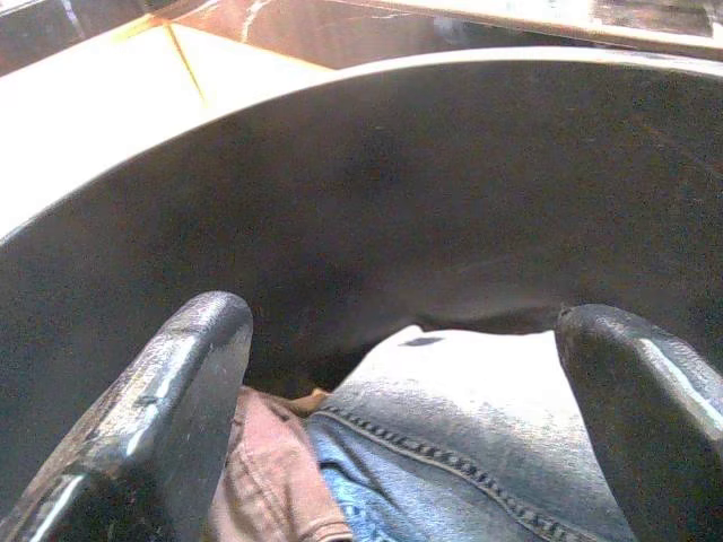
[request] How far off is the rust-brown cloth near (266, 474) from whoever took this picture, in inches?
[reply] Depth: 9.4 inches.
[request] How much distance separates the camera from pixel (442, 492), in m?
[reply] 0.246 metres or so.
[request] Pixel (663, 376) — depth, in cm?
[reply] That's 6.7 centimetres.
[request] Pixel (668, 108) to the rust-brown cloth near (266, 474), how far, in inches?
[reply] About 9.7 inches.
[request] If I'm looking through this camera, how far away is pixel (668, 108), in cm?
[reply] Roughly 17.6 centimetres.
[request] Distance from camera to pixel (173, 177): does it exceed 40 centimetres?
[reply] No
